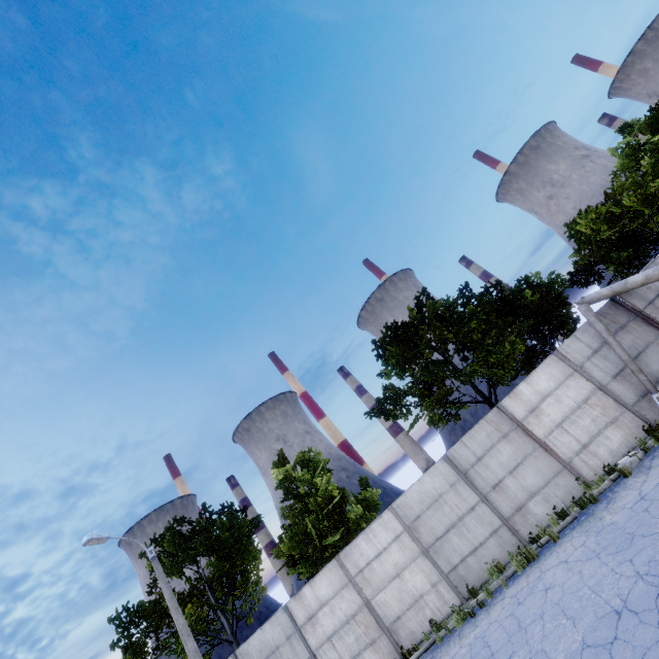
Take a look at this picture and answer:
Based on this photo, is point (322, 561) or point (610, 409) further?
point (322, 561)

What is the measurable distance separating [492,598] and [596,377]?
8.21m

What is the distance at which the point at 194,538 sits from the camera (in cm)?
1870

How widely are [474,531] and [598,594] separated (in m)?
5.03

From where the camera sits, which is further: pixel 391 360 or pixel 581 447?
pixel 391 360

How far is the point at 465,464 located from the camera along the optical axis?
12.6 metres

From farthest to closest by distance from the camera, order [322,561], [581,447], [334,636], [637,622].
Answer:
[322,561]
[334,636]
[581,447]
[637,622]

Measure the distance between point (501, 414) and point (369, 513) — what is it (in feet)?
26.4

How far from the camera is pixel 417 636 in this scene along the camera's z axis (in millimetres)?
11500

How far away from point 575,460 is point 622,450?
4.79 feet

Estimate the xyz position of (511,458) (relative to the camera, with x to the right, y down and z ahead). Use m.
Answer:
(6.68, 4.75, 12.12)

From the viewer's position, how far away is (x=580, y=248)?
1656cm

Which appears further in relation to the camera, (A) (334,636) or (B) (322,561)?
(B) (322,561)

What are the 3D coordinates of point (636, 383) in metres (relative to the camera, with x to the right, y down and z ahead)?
(10.68, 1.88, 11.45)

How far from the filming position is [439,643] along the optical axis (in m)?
10.4

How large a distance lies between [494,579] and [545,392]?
257 inches

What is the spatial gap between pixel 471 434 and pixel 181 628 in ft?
44.5

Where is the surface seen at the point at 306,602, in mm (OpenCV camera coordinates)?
(-907, 10708, 12906)

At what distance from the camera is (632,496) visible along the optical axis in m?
8.94

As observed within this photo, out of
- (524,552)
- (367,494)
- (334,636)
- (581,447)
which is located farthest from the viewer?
(367,494)

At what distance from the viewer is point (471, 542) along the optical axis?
1174 cm

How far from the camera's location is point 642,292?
11.9 meters

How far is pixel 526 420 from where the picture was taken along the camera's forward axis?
12273 millimetres
